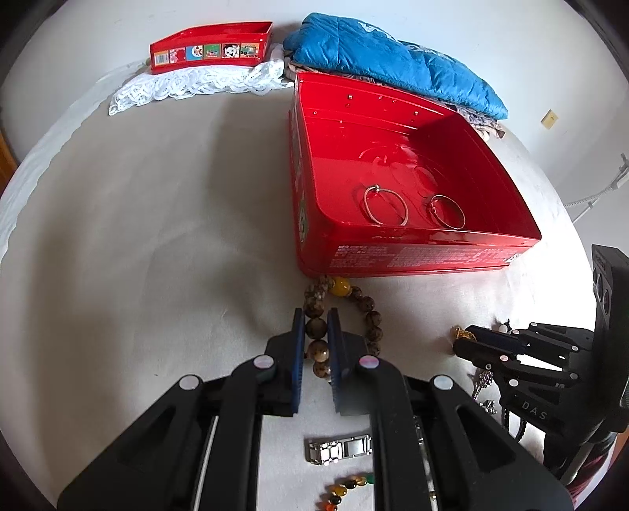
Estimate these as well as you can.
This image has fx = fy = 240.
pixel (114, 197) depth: 17.3 centimetres
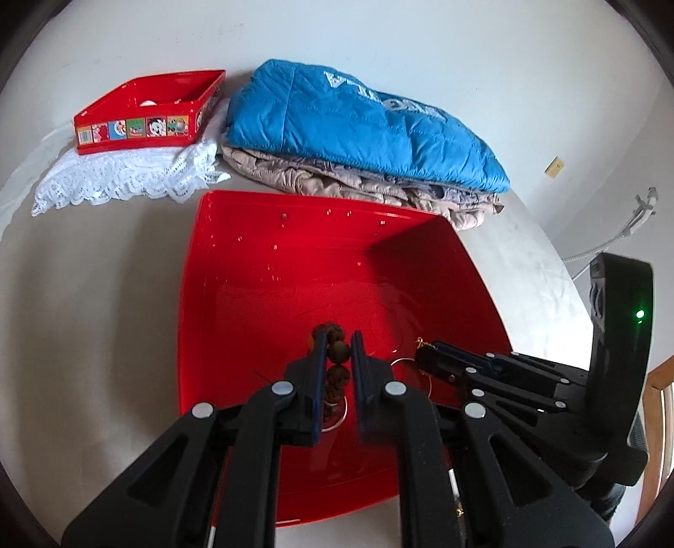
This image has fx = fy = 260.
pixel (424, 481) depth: 4.3 centimetres
